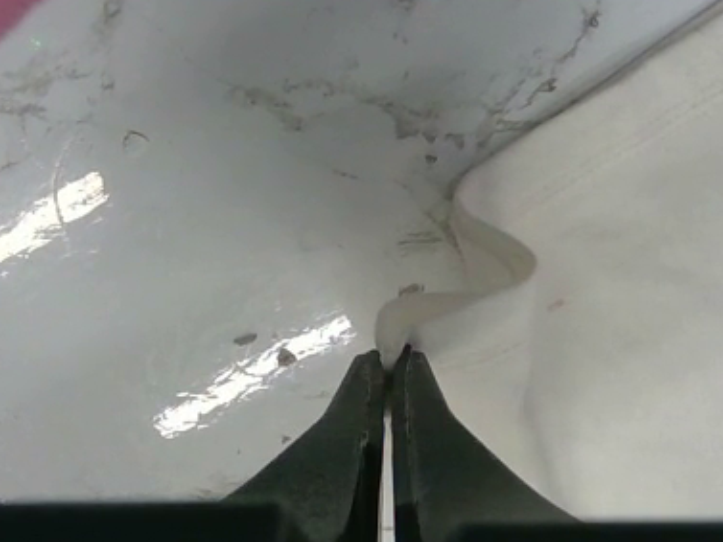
<question>Does the surface at (93,20) fall at a range of less than 9 cm from the camera?
[A] Yes
[B] No</question>
<answer>[B]</answer>
<question>Which is closer: the surface at (200,217), the surface at (133,435)?
[A] the surface at (200,217)
[B] the surface at (133,435)</question>
<answer>[A]</answer>
<question>Taking 7.5 cm as the threshold, is the surface at (165,20) beyond it from the camera?
[A] No
[B] Yes</question>
<answer>[B]</answer>
<question>I'd like the distance from the camera to the surface at (472,223).
[A] 17.9 cm
[B] 10.6 cm</question>
<answer>[A]</answer>
